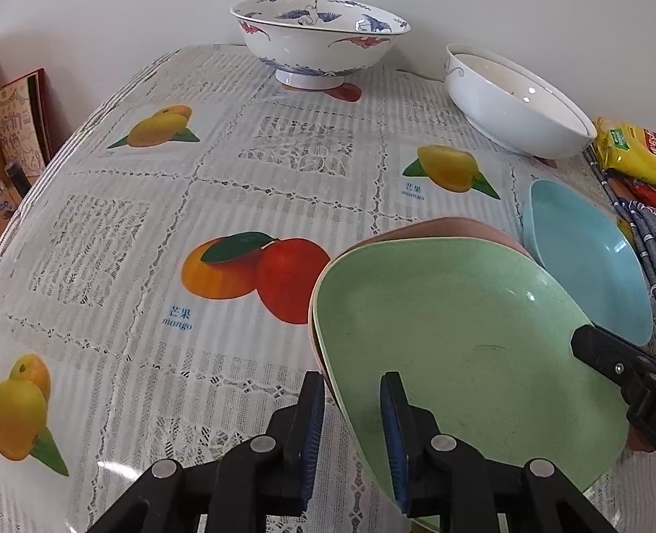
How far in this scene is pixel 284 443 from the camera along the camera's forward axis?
75 mm

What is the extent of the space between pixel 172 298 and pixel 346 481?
0.407 feet

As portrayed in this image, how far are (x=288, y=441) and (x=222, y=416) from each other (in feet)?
0.229

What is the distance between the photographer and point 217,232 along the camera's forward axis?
0.184 metres

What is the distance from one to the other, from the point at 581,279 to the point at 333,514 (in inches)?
9.71

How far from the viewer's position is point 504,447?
0.385 ft

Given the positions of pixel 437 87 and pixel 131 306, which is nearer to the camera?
pixel 131 306

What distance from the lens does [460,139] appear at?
283 mm

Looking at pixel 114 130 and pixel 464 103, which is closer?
pixel 114 130

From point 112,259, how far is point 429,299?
0.594ft

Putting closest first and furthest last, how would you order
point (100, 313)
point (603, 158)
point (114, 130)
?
point (100, 313) → point (114, 130) → point (603, 158)

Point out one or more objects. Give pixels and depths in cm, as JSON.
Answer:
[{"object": "pink plate", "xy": [441, 227], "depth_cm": 17.5}, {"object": "fruit-print tablecloth", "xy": [230, 195], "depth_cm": 20.1}, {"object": "blue plate", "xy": [585, 260], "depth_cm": 21.8}, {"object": "blue-patterned bowl", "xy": [314, 41], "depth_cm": 22.3}, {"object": "green plate", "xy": [452, 333], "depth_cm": 14.7}]

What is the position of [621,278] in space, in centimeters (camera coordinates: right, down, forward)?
(26.2, 0.2, 20.5)

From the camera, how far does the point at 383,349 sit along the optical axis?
0.449 ft

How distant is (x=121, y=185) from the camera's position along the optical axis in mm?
197

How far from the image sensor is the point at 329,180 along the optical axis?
0.219 meters

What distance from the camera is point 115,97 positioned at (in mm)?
273

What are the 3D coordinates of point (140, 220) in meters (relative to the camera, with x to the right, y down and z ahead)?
(-0.119, -0.031, 0.182)
